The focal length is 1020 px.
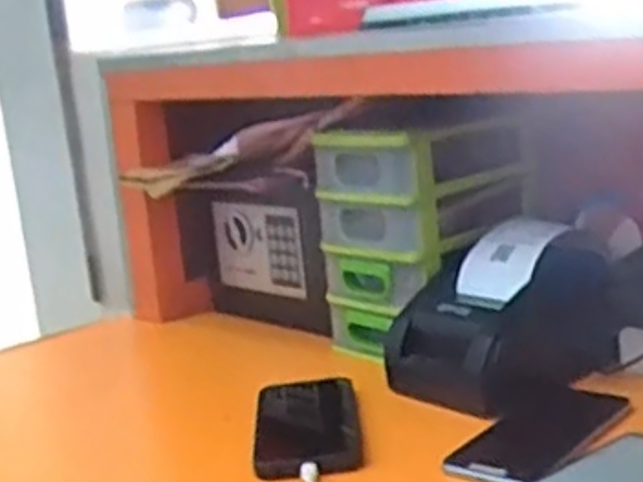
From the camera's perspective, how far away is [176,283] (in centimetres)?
127.6

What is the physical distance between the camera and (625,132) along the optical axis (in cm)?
101.5

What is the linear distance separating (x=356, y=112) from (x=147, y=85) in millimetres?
306

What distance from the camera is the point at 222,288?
1263 mm

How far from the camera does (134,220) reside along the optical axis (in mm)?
1226

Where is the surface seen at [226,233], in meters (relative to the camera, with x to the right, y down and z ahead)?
(-0.113, -0.009, 1.213)

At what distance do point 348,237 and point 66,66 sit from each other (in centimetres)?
114.9

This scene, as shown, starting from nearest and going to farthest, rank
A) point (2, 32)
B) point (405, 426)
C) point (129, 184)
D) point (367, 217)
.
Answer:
point (405, 426), point (367, 217), point (129, 184), point (2, 32)

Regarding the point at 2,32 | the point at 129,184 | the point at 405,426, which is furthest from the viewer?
the point at 2,32

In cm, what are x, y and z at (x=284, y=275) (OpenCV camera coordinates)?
(-4.1, 3.9, 115.3)

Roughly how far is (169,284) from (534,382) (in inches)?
21.44

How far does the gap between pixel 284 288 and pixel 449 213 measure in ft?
0.77

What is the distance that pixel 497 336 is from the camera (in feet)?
2.79

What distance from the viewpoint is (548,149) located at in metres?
1.02

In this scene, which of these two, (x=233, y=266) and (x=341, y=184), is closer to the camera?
(x=341, y=184)

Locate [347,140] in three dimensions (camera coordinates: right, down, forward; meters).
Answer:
(0.024, -0.096, 0.975)

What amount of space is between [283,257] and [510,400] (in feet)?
1.22

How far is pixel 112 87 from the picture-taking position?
1.14m

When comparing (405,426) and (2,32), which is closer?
(405,426)

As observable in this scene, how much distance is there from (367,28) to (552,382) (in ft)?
1.15

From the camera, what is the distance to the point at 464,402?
85.7 cm

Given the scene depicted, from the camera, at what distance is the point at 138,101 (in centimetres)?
116.7

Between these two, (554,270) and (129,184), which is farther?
(129,184)
